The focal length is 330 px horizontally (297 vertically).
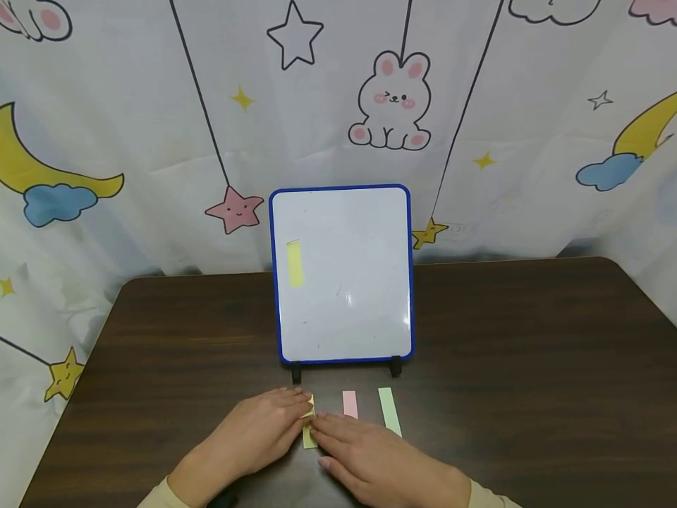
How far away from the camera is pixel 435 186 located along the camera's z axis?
580 mm

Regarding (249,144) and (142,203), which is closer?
(249,144)

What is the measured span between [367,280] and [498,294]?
0.873 ft

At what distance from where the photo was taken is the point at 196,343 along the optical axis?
55.1 centimetres

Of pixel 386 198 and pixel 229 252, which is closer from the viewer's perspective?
pixel 386 198

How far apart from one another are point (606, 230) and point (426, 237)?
0.391 metres

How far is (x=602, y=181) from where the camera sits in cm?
57.2

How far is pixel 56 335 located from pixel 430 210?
652mm

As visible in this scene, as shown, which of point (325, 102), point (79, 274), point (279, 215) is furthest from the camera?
point (79, 274)

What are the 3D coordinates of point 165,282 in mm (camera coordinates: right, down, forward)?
(-362, 67, 673)

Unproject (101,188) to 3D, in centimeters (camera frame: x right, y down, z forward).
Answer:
(-37.4, -11.6, 50.3)

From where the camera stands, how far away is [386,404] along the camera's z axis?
1.629 feet

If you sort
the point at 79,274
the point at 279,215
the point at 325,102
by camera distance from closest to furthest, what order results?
the point at 325,102, the point at 279,215, the point at 79,274

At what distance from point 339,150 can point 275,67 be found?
159mm

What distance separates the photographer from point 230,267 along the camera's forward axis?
0.665 meters

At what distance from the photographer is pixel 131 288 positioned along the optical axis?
2.126ft

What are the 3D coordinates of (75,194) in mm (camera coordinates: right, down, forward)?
(-419, -106, 506)

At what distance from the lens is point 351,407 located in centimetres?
48.9

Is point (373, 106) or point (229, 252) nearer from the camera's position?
point (373, 106)

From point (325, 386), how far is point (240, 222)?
33.3cm

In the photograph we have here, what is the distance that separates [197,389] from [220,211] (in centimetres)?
31.5

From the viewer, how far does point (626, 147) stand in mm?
524

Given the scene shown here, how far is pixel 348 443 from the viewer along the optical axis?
396mm
